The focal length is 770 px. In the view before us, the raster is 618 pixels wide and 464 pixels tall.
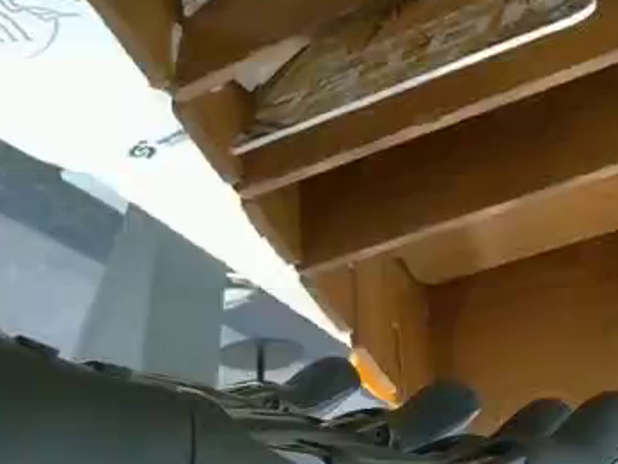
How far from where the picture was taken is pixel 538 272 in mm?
229

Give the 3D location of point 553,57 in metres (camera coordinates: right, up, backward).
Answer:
(0.047, 0.033, -0.142)

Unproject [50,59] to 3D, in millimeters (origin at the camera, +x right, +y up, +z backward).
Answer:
(-70, 48, -225)

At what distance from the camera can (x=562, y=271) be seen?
22.6 cm

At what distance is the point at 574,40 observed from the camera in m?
0.141

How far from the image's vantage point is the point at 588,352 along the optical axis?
0.694 ft

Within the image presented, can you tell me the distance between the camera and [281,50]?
0.153 m

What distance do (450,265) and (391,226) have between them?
0.225 ft

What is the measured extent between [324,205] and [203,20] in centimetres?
5.2

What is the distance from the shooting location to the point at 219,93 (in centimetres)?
17.2

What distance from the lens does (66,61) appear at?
22.6 centimetres

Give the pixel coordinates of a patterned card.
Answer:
(437, 24)

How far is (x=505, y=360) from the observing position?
0.224 metres
